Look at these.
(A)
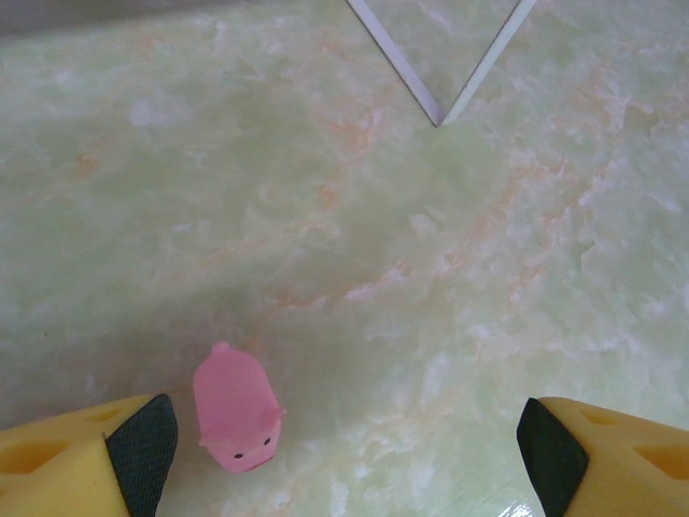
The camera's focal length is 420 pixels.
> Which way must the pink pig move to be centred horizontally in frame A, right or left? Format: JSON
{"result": "right"}
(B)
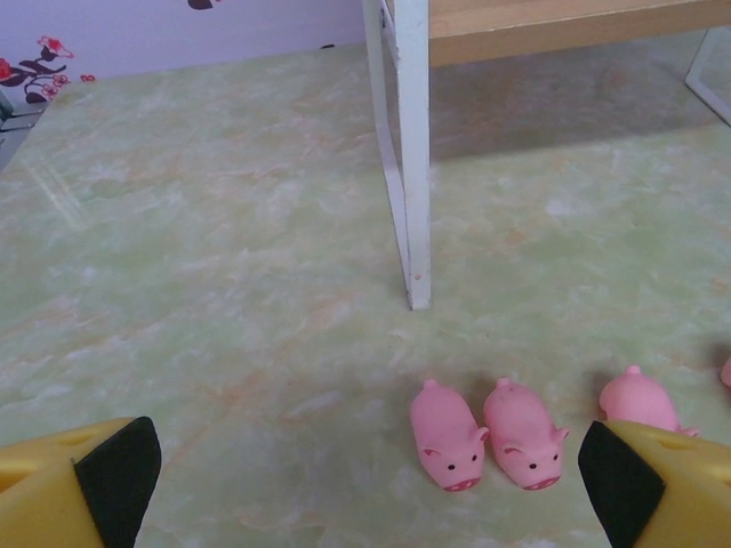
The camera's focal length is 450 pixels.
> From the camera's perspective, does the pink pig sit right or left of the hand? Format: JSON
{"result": "right"}
